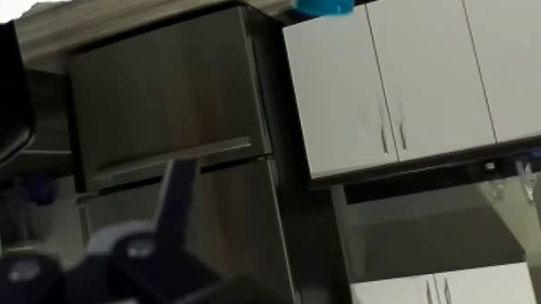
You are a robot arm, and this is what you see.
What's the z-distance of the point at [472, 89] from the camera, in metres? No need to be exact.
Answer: 3.01 metres
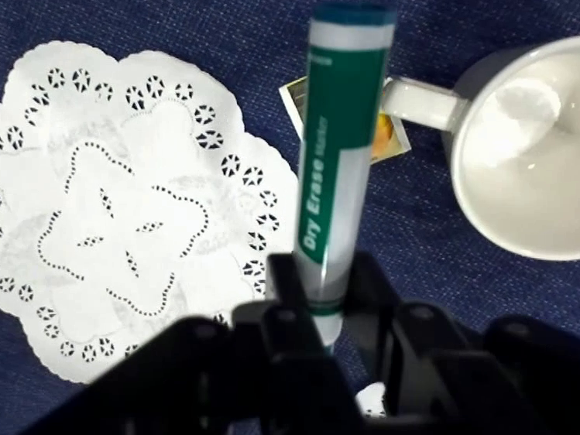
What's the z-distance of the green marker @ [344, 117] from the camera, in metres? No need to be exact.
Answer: 0.14 metres
